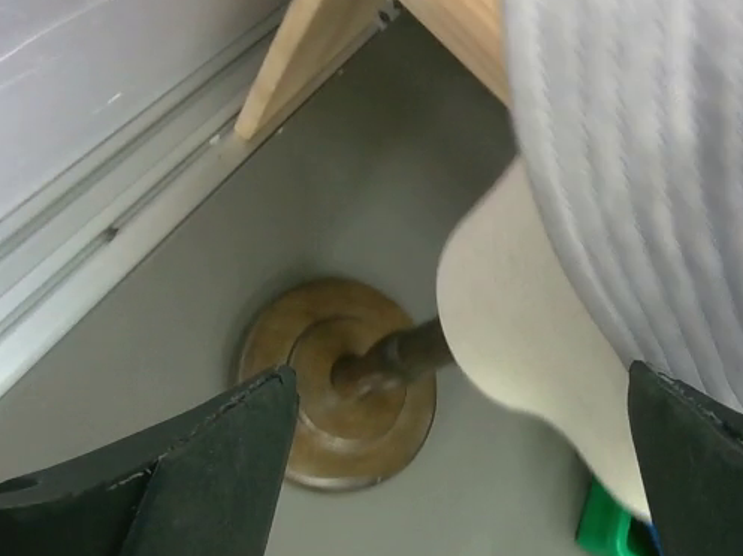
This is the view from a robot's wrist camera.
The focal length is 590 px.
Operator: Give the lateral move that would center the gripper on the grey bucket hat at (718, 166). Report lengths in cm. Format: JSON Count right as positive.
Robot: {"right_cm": 4.9}
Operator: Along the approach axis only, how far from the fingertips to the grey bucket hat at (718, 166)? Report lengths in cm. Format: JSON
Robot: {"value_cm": 1.0}
